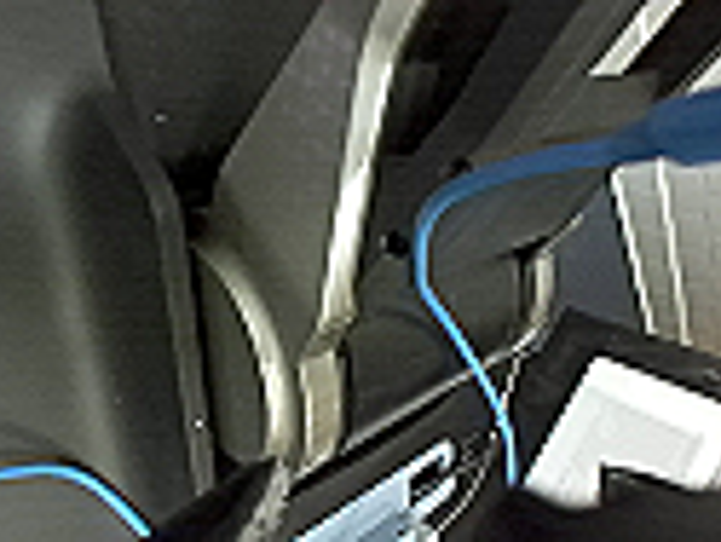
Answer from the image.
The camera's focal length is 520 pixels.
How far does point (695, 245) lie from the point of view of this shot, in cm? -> 134.2
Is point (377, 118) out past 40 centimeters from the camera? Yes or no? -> no
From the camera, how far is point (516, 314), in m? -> 0.272
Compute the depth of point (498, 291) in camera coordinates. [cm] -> 25.4
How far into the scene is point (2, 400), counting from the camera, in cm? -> 19.8
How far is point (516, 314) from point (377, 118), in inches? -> 6.2
